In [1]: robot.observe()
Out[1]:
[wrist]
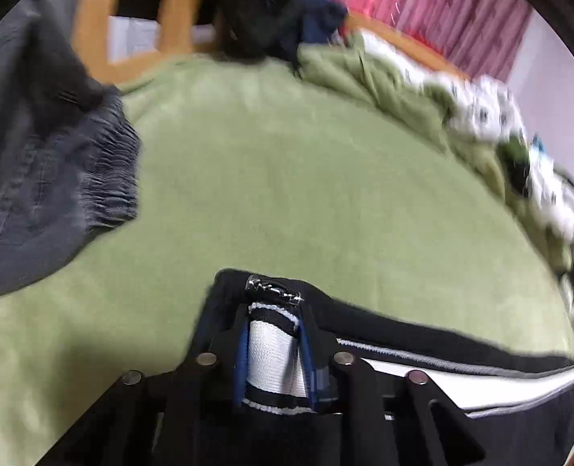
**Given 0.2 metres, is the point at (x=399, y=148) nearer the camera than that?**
No

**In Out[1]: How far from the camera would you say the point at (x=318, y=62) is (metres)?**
0.504

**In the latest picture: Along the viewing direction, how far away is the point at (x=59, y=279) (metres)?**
0.108

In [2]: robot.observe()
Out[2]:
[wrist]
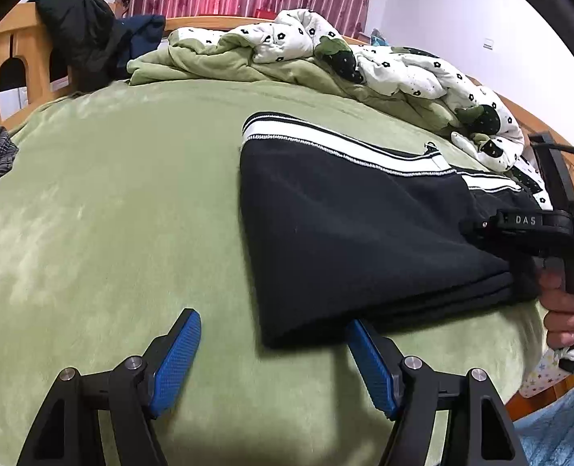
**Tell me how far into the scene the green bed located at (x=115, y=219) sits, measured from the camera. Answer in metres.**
0.153

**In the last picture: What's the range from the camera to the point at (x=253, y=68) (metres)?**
0.654

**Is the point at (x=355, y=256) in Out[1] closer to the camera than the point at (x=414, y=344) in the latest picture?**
No

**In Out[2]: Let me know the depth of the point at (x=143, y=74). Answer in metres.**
0.564

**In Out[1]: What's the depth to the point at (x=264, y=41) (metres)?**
0.457

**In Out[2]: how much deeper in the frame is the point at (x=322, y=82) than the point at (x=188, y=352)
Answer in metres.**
0.596

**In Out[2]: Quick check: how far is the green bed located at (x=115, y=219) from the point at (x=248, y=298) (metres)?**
0.118

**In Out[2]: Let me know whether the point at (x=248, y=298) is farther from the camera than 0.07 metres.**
Yes

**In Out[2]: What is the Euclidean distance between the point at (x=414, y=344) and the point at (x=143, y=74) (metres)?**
0.883

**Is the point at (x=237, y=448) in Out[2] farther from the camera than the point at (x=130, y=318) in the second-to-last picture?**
No

